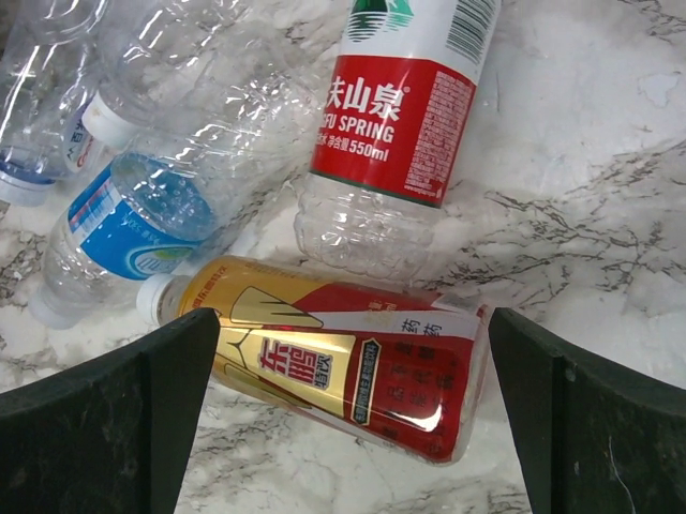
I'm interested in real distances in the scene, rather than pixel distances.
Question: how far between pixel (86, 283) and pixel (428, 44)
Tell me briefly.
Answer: ~228 millimeters

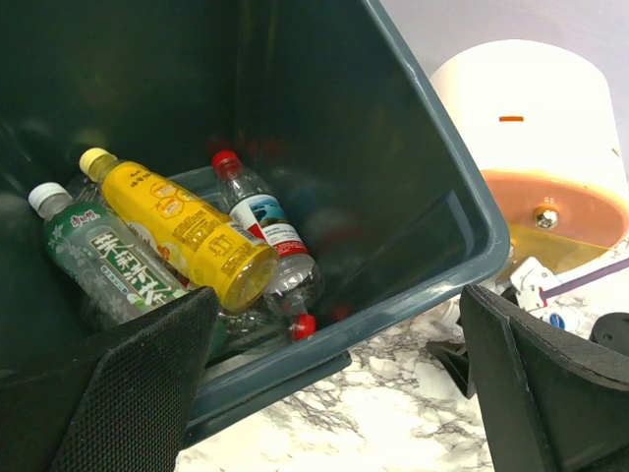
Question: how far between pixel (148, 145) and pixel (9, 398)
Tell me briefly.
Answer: ~459 millimeters

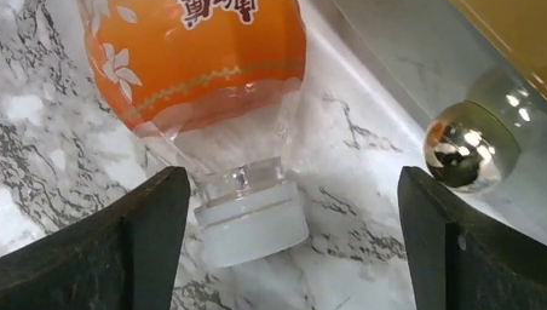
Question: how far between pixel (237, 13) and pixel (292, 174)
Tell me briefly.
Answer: ~80 millimeters

